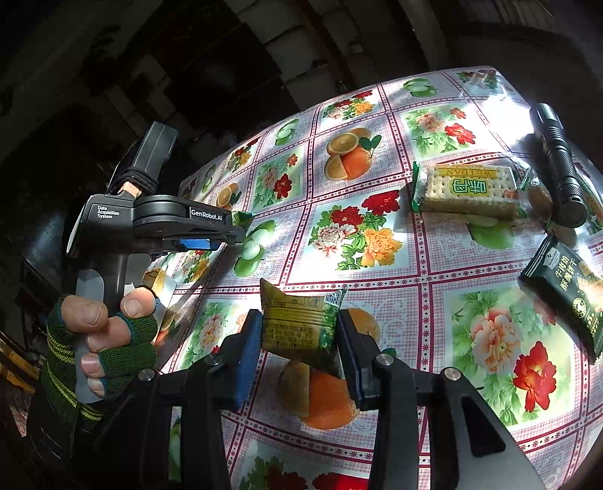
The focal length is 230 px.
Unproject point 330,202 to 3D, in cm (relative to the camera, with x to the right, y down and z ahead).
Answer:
(3.6, -5.8, 25.5)

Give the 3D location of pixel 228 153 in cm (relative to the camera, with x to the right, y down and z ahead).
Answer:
(-17.2, -24.9, 51.1)

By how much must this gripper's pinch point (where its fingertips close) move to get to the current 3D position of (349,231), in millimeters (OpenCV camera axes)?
(46, -58, 85)

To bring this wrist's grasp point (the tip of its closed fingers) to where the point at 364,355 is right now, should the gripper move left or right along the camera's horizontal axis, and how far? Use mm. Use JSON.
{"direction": "right", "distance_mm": 24}

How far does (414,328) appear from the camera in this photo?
13.1 centimetres

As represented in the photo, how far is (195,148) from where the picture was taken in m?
2.467

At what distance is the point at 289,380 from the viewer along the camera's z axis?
0.150 m

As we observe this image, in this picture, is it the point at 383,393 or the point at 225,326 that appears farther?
the point at 225,326

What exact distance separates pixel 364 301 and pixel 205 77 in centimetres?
268.4

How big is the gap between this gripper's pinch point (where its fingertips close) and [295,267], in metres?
0.092

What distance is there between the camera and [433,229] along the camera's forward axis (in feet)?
0.551

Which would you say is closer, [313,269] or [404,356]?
[404,356]

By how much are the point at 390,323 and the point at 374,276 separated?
4.2cm

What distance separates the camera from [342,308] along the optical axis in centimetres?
16.7

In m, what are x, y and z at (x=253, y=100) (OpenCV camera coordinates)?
(-0.460, -1.591, 1.971)

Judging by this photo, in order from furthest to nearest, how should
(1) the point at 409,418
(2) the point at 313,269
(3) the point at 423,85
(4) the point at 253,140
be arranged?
(4) the point at 253,140
(3) the point at 423,85
(2) the point at 313,269
(1) the point at 409,418

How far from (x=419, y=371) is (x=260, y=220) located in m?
0.274

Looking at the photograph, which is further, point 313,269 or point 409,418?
point 313,269

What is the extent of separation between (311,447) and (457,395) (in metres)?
0.105

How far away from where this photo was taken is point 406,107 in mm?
242

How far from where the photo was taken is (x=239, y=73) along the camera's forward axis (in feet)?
5.670

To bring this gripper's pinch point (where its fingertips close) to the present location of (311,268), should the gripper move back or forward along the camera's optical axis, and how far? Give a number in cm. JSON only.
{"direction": "forward", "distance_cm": 7.8}

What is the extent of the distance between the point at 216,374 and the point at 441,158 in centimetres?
25.5

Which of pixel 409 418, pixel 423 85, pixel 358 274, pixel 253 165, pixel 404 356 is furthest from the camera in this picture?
pixel 253 165

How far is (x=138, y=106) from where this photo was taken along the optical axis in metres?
1.969

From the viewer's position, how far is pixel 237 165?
434mm
